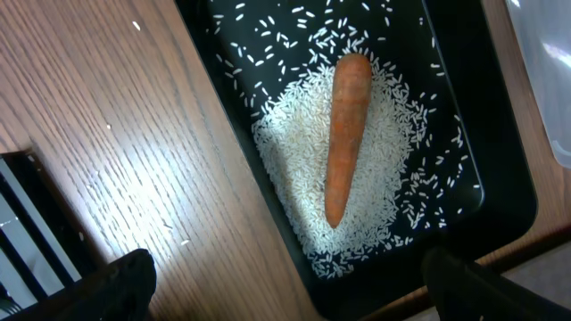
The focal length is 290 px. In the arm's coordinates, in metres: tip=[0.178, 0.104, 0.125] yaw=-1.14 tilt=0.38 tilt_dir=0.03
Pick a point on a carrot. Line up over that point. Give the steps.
Carrot: pixel (351, 78)
Spot straight below the gripper: (261, 186)
Gap right in the image ≈ 0.062 m
Gap up in the image ≈ 0.079 m
Image right, in the arm's axes = (cos(yaw), sin(yaw)) = (cos(-1.14), sin(-1.14)) = (0.418, -0.909)
Image up, in the arm's axes = (-sin(yaw), cos(yaw)) = (0.909, 0.418)
Move = gap right * image right + gap up * image up = 0.062 * (0.418, -0.909) + 0.079 * (0.909, 0.418) = (0.098, -0.023) m
Target = tip + move = (0.178, 0.104) + (0.098, -0.023) = (0.276, 0.081) m
Distance to move = sqrt(0.098^2 + (-0.023)^2) = 0.101 m
Lined up already (within 0.02 m)? 0.101 >= 0.02, so no
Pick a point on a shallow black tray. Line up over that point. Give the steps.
Shallow black tray: pixel (348, 297)
Spot straight below the gripper: (261, 186)
Gap right in the image ≈ 0.068 m
Gap up in the image ≈ -0.089 m
Image right, in the arm's axes = (cos(yaw), sin(yaw)) = (cos(-1.14), sin(-1.14)) = (0.418, -0.909)
Image up, in the arm's axes = (-sin(yaw), cos(yaw)) = (0.909, 0.418)
Move = gap right * image right + gap up * image up = 0.068 * (0.418, -0.909) + (-0.089) * (0.909, 0.418) = (-0.052, -0.099) m
Target = tip + move = (0.178, 0.104) + (-0.052, -0.099) = (0.126, 0.005) m
Distance to move = sqrt((-0.052)^2 + (-0.099)^2) = 0.112 m
Lined up already (within 0.02 m)? 0.112 >= 0.02, so no
